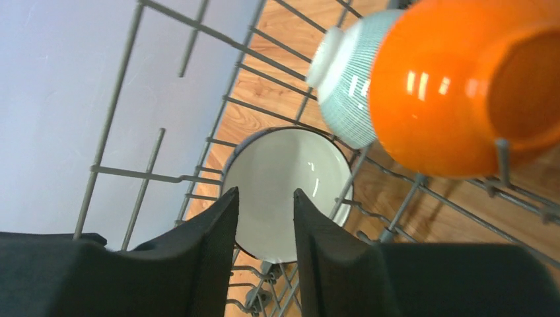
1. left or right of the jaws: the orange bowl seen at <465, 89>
right
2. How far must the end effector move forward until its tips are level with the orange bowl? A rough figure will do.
approx. 26 millimetres
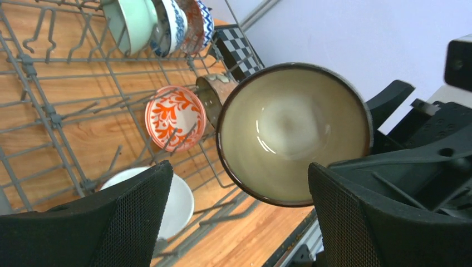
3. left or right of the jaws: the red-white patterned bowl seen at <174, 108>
left
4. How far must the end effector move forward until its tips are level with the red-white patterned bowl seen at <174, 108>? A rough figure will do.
approx. 242 millimetres
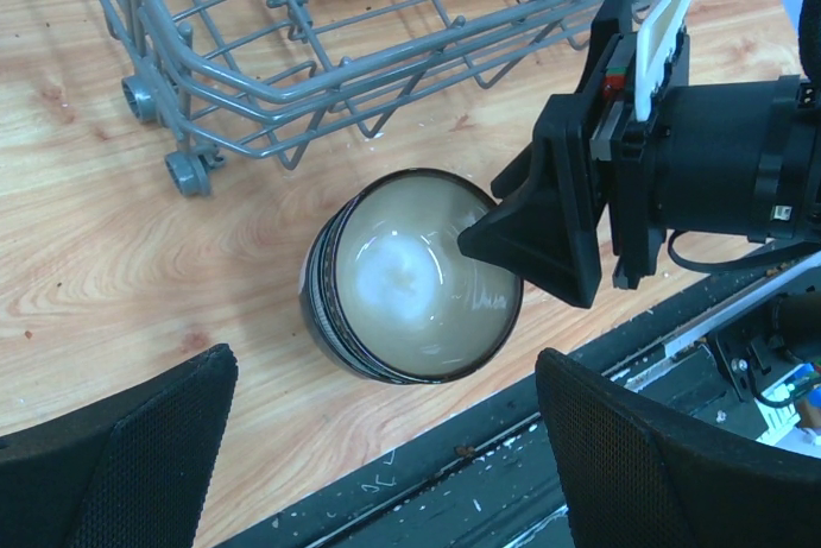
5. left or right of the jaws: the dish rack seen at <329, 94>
left
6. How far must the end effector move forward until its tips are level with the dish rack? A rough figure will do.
approx. 128 millimetres
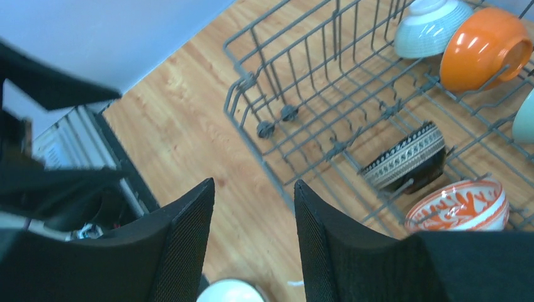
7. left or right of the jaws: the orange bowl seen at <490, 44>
right
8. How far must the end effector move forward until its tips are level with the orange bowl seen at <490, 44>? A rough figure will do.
approx. 239 millimetres
